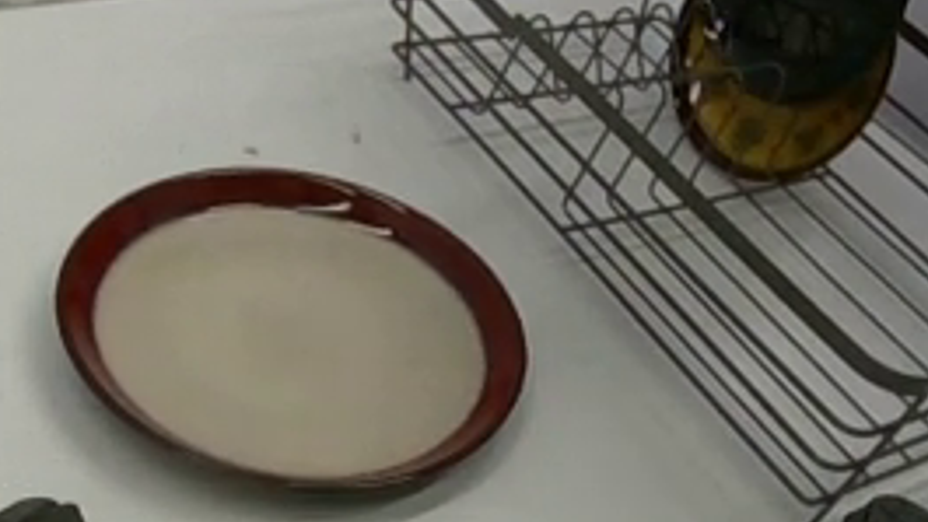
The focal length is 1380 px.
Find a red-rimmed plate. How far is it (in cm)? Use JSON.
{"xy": [285, 327], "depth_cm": 60.7}
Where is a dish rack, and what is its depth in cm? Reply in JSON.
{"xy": [894, 310], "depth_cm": 75.7}
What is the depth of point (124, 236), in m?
0.61
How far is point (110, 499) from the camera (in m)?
0.52
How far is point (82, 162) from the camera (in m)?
0.66
